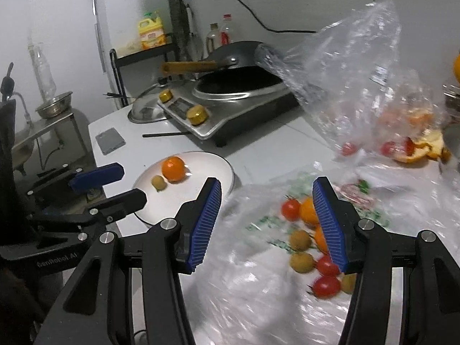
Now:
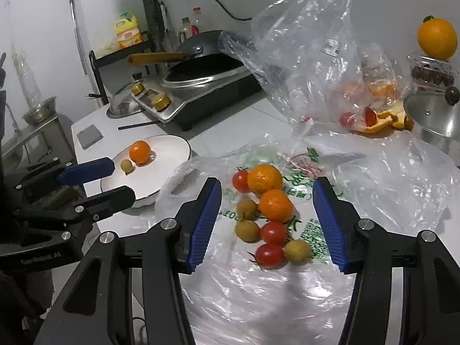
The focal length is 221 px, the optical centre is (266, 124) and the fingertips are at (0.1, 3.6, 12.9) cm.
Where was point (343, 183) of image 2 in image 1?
[393, 216]
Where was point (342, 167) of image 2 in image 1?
[394, 201]
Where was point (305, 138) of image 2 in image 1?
[356, 170]
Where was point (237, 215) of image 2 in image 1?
[289, 245]
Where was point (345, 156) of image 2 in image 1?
[394, 190]
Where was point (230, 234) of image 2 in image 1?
[283, 265]
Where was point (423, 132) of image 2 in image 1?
[458, 165]
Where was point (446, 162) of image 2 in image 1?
out of view
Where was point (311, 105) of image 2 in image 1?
[356, 132]
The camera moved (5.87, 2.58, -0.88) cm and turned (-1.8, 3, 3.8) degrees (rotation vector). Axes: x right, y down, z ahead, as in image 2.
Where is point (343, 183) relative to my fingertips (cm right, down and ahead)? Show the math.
In image 1: (393, 216)
Lens distortion: too large to triangulate
Depth by eye ≈ 24.1 cm
Right of the camera ≈ 9.1 cm
Down from the camera ≈ 7.0 cm
Offset = (right, down, depth) - fingertips = (9.1, 7.0, 24.1) - (0.1, 3.6, 12.9) = (9.0, 3.4, 11.2) cm
If I closed now, would that point be between the fingertips? no
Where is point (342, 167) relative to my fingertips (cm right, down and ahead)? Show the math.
In image 1: (394, 201)
Lens distortion: too large to triangulate
Depth by eye ≈ 24.4 cm
Right of the camera ≈ 9.0 cm
Down from the camera ≈ 5.1 cm
Offset = (right, down, depth) - fingertips = (9.0, 5.1, 24.4) - (0.1, 3.6, 12.9) = (8.9, 1.5, 11.5) cm
If I closed now, would that point be between the fingertips? no
